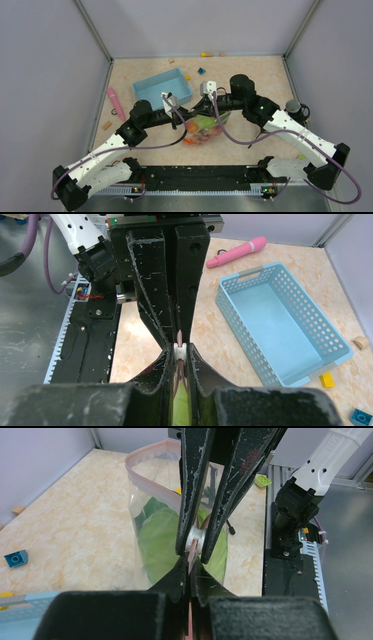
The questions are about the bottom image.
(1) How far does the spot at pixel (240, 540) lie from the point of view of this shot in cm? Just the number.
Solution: 50.5
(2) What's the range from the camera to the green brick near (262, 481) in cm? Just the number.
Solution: 63.4
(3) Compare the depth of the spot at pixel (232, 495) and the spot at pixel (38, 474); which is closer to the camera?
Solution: spot at pixel (232, 495)
